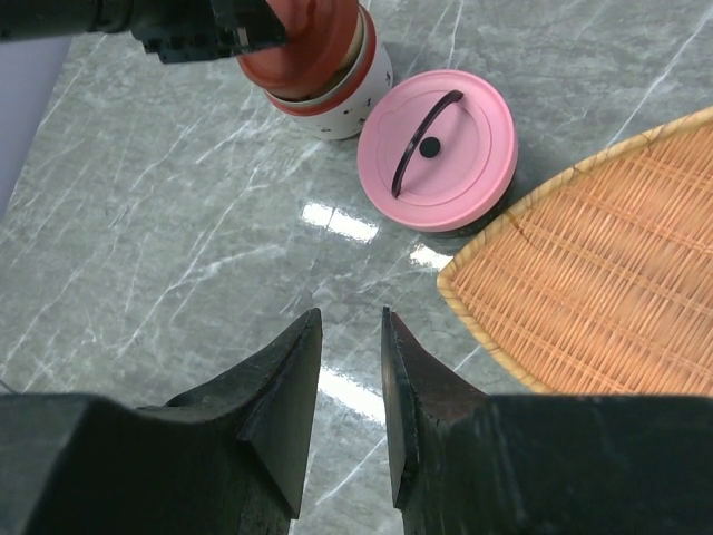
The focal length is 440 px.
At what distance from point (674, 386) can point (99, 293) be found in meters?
0.599

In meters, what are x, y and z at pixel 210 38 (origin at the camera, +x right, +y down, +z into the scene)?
(-0.089, -0.131, 0.251)

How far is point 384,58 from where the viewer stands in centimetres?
39.6

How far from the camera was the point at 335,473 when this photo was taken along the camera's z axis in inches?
15.81

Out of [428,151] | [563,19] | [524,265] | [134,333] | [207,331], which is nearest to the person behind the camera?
[428,151]

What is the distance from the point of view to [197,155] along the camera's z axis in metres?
0.514

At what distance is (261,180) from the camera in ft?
1.562

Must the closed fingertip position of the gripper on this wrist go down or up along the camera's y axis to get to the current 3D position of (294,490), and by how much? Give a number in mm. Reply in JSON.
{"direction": "down", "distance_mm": 34}

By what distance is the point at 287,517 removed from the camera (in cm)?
9.5

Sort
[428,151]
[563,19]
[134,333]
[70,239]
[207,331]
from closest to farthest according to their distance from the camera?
1. [428,151]
2. [563,19]
3. [207,331]
4. [134,333]
5. [70,239]

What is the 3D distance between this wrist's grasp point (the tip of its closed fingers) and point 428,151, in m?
0.216

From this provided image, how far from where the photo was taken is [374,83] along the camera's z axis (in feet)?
1.268

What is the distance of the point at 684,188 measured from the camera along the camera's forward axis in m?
0.307

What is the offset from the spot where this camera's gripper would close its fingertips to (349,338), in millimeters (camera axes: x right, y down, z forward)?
(-9, 50, 266)

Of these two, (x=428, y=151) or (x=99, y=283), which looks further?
(x=99, y=283)

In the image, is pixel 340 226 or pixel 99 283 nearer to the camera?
pixel 340 226

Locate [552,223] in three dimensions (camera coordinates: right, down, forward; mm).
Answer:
(149, -33, 346)

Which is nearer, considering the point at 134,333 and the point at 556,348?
the point at 556,348

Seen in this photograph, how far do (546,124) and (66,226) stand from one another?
59.6 centimetres

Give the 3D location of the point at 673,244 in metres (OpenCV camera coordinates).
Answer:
(0.227, -0.015, 0.318)

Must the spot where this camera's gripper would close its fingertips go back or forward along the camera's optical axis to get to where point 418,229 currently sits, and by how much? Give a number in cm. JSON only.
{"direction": "forward", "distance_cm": 18.8}

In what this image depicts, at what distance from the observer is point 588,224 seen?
0.340 meters

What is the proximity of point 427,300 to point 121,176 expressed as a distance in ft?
1.393

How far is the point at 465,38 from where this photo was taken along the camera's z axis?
41.5 cm

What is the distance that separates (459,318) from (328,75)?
0.217 meters

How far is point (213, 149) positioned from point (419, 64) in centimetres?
25.1

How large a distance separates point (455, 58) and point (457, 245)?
0.181 meters
